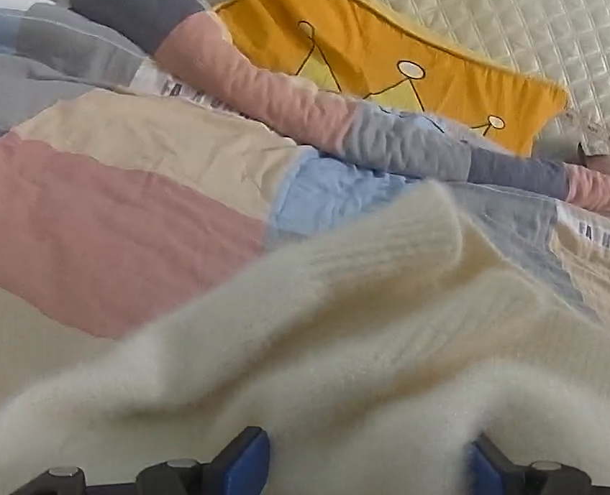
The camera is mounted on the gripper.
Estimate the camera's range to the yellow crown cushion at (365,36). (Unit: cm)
88.7
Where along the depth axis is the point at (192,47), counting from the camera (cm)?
58.8
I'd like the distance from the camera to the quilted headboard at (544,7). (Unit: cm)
95.1
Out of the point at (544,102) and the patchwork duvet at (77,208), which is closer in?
patchwork duvet at (77,208)
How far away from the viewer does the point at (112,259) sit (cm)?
32.2
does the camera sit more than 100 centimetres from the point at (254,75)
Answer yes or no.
no
